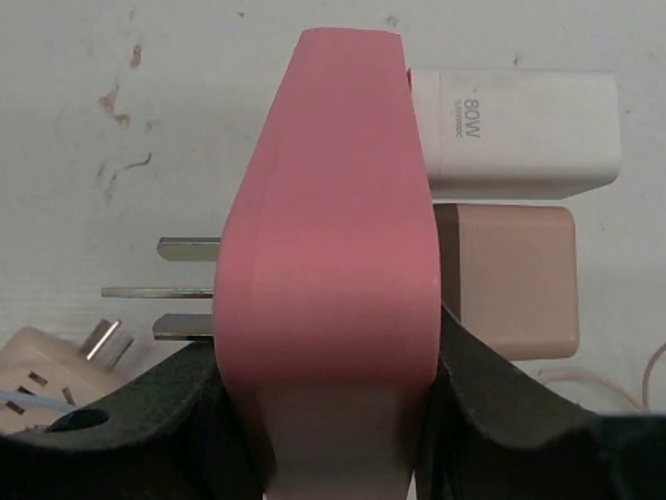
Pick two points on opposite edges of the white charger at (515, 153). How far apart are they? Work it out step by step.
Actual size: about 3.4 cm
Edges: (515, 71), (515, 199)
Size in pixels = 199 - 71 = 128 px
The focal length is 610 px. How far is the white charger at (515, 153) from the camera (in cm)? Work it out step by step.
Distance from the camera = focal length * actual size / size in pixels = 610 * 3.4 / 128 = 16.2 cm
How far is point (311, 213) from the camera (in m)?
0.091
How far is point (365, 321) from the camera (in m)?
0.082
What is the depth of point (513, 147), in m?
0.155
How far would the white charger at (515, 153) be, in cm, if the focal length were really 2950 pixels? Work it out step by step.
Distance from the camera = focal length * actual size / size in pixels = 2950 * 3.4 / 128 = 78.4 cm
